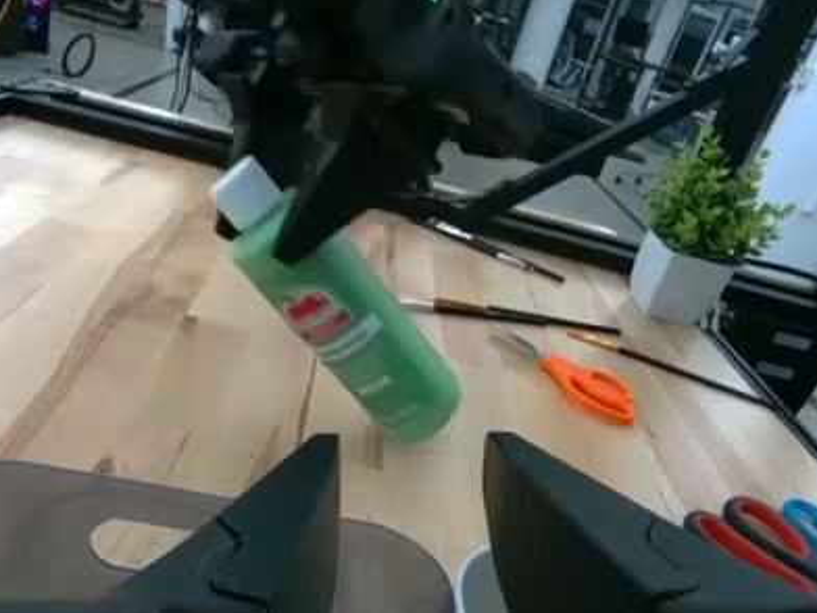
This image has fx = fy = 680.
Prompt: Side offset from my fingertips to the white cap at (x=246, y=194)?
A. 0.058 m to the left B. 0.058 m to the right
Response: A. 0.058 m to the left

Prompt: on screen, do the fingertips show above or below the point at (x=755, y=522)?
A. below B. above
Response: B. above

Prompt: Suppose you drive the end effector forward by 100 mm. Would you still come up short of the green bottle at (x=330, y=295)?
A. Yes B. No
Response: A. Yes

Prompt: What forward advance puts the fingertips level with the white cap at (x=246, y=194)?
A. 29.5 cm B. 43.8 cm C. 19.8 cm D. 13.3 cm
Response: C. 19.8 cm

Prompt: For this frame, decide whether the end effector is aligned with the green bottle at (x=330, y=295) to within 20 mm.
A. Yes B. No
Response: B. No

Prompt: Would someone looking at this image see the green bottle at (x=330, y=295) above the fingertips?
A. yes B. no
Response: A. yes

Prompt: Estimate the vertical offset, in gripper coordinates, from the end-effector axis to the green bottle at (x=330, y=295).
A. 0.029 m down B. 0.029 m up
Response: A. 0.029 m down

